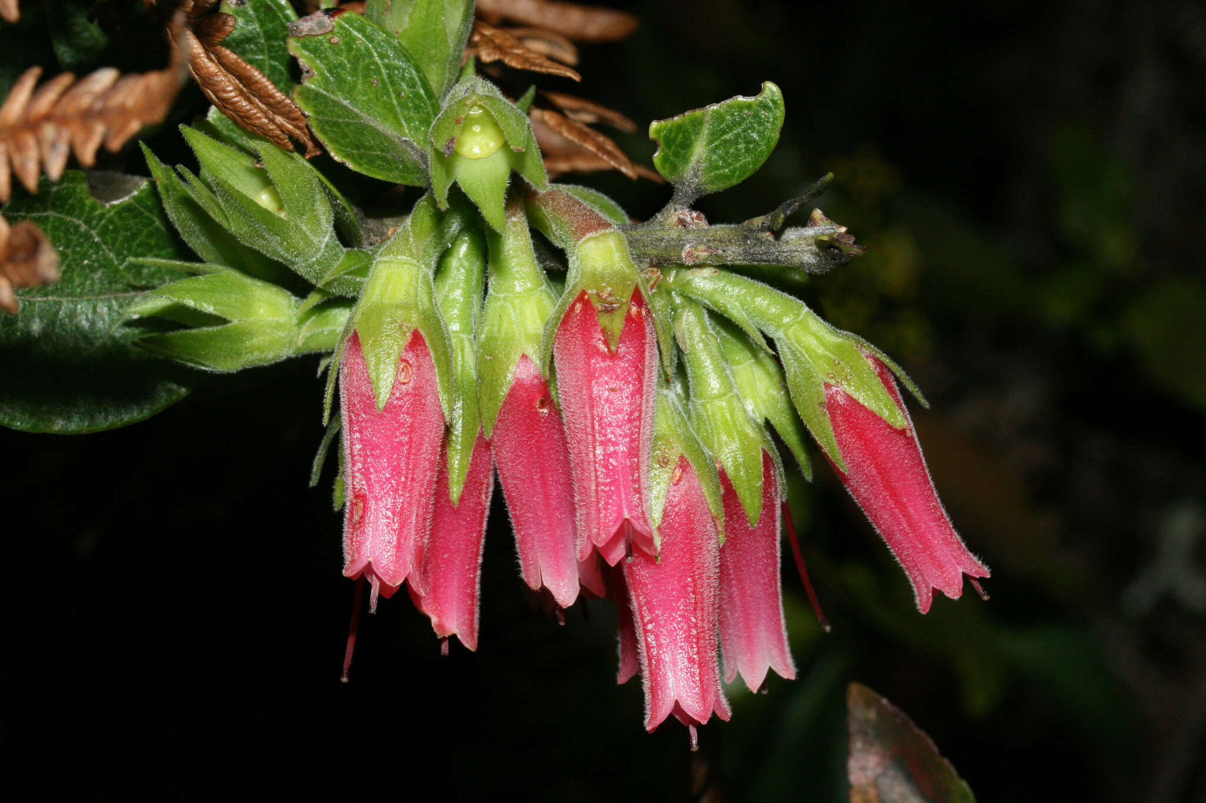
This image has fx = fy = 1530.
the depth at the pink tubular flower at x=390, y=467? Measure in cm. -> Maybe 11.8 centimetres.
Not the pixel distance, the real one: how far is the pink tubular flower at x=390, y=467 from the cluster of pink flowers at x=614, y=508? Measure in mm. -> I'd say 18 millimetres.
